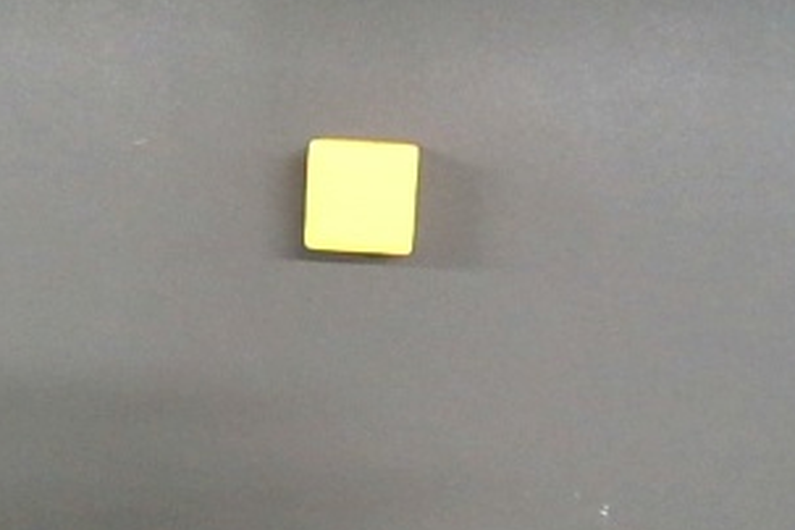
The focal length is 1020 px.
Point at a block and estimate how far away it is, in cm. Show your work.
Pixel: (363, 198)
Opposite edges: (303, 198), (421, 198)
Span in the image = 421 - 303 = 118 px
Real span ≈ 5.5 cm
Depth = focal length · real span / span in the image = 1020 · 5.5 / 118 = 47.5 cm
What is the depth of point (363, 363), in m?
0.54
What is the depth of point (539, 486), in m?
0.54
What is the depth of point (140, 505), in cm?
55.2
